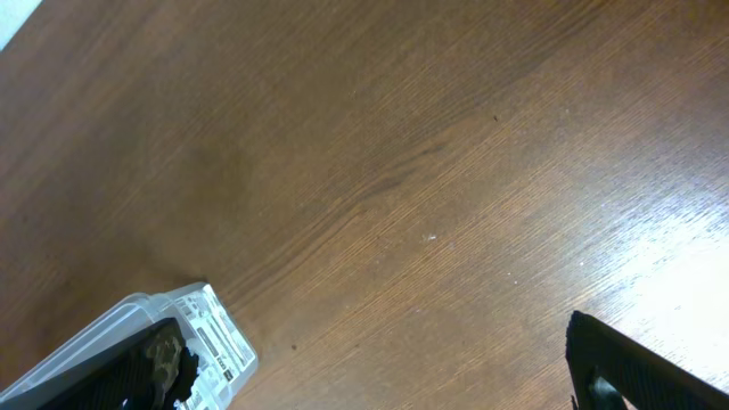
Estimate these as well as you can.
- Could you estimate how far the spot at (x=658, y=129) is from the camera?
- Roughly 312 mm
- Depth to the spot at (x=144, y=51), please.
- Roughly 399 mm
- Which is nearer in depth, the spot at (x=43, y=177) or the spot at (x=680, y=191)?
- The spot at (x=680, y=191)
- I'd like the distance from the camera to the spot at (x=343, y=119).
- Roughly 362 mm
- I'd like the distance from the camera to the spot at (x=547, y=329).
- Roughly 337 mm
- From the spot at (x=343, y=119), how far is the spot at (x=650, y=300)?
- Roughly 321 mm
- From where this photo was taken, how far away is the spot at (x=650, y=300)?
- Roughly 320 mm
